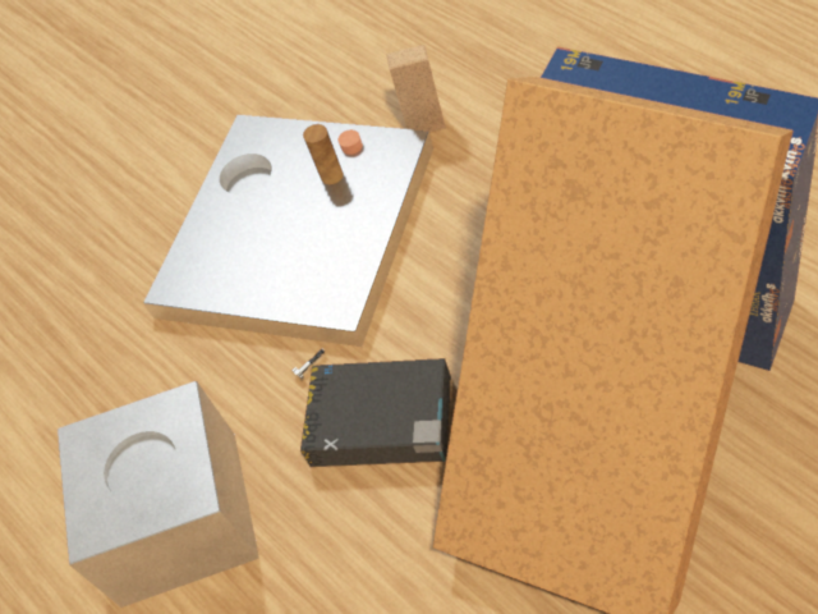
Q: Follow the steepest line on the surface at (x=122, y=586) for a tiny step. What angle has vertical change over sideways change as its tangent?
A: around 90 deg
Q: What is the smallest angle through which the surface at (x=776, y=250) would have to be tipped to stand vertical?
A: around 0 deg
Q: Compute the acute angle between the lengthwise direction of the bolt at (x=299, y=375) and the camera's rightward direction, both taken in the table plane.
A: around 45 deg
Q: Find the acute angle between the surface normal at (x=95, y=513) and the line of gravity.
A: around 0 deg
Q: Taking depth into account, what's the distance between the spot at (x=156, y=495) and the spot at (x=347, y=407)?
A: around 9 cm
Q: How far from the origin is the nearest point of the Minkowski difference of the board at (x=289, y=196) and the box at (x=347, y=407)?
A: around 2 cm
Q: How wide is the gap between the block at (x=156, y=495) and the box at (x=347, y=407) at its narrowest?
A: around 3 cm
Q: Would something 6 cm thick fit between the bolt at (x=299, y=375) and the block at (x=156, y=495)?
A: no
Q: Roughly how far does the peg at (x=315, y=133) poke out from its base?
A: around 3 cm
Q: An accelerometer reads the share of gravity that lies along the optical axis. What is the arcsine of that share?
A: around 53 deg
